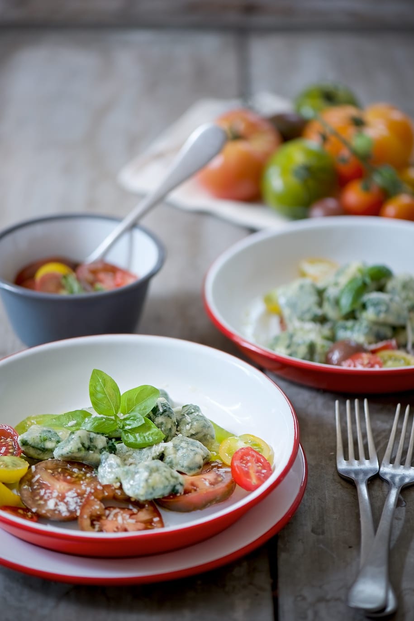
A grasp on the green heirloom tomato at 298,177 requires a jaw opening of about 8 cm.
The span of the red heirloom tomato at 240,156 along its longest direction is 9 cm.
Measured from the camera, the closer of the sliced heirloom tomato at 117,514 and the red heirloom tomato at 240,156 is the sliced heirloom tomato.
Between the green heirloom tomato at 298,177 and the silver fork at 361,480, the one lying at greater depth is the green heirloom tomato.
The straight-line distance between the metal spoon at 172,179 and the red heirloom tomato at 240,156 is 19 cm.
